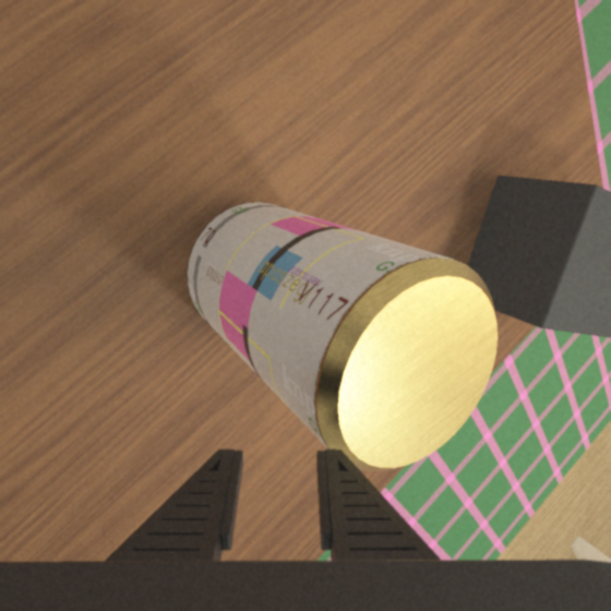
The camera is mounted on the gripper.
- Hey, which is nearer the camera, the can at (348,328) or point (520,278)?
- the can at (348,328)
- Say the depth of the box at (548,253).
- 26.0cm
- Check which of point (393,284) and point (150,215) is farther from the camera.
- point (150,215)
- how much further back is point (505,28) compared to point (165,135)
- 7.1cm
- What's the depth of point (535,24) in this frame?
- 27.0cm
